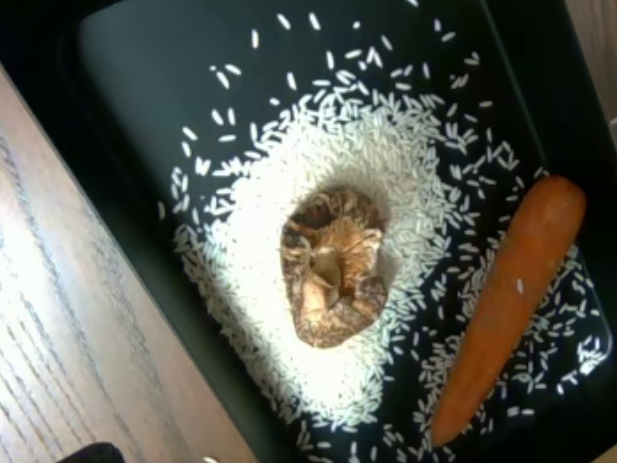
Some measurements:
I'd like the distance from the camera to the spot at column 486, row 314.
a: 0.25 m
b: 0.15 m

a

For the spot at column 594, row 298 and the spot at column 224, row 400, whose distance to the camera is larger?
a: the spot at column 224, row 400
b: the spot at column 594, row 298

b

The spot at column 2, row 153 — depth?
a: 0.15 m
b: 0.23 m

b

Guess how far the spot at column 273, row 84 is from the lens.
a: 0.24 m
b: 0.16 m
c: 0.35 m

a

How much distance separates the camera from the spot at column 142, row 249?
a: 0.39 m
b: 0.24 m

b

